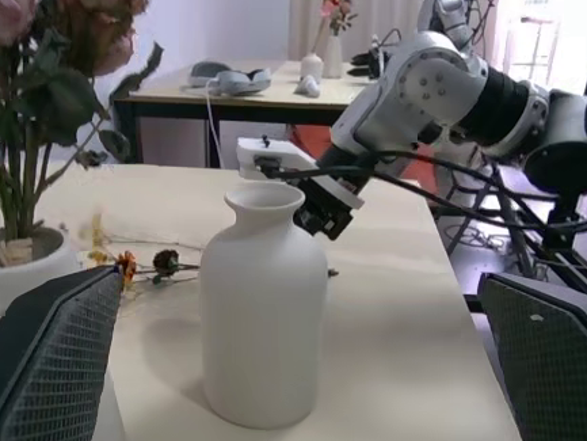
[request] Is the distance from the camera to point (523,117) smaller than the distance from the camera to point (416,259)? True or false?
[reply] true
[request] Find the depth of point (137,231). Answer in inches. Answer in a sentence.
[reply] That's 22.3 in.
[request] What is the true 3D distance from point (366,113) to point (416,259), in inches? Tell me briefly.
[reply] Looks like 6.0 in.
[request] depth from camera for point (525,88)
Answer in inches. Tell me briefly.
[reply] 16.2 in, roughly.
[request] Report the depth value at point (366,113). Answer in inches. Tell me briefly.
[reply] 16.7 in.
